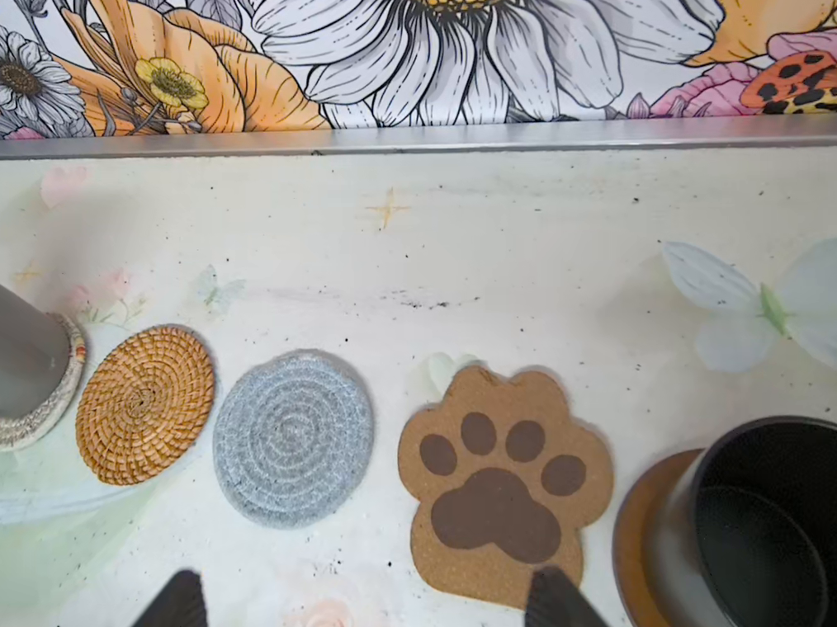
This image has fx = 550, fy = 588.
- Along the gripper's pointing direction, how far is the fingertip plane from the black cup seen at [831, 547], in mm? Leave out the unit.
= 106
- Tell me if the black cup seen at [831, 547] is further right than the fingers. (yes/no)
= yes
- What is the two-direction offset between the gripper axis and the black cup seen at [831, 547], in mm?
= right 210, down 121
